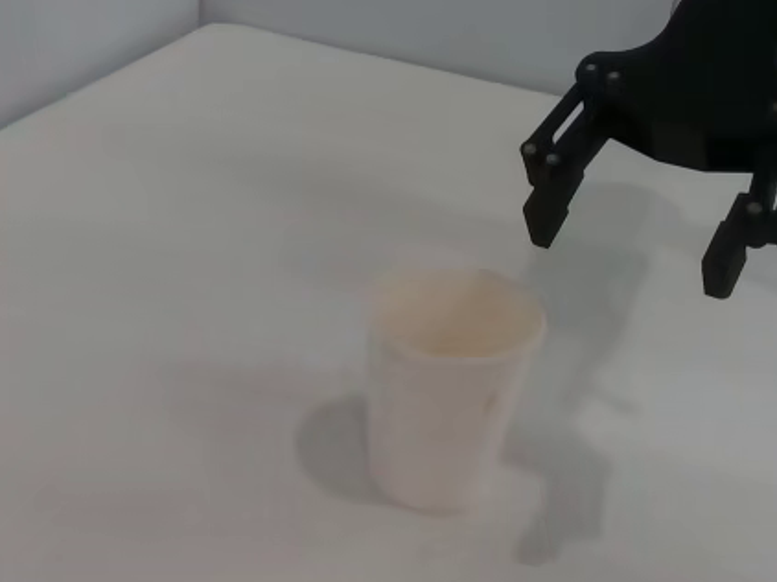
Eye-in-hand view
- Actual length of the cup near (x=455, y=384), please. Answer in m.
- 0.099m.
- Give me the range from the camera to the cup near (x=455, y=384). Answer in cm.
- 41.3cm.
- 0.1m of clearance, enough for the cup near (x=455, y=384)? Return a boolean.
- True
